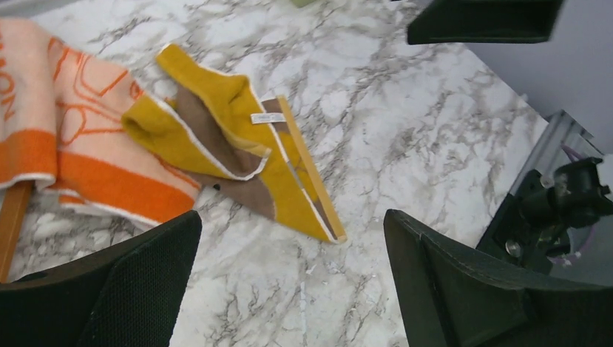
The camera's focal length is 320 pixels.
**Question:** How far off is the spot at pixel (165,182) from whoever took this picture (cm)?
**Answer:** 37.3 cm

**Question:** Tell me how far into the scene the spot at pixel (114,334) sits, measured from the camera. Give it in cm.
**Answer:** 8.2 cm

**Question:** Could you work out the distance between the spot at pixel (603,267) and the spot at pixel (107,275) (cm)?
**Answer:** 78.1 cm

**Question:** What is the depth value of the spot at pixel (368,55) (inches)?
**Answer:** 24.3 in

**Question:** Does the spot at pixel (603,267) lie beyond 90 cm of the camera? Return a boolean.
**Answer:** false

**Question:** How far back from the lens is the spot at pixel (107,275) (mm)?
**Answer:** 79 mm

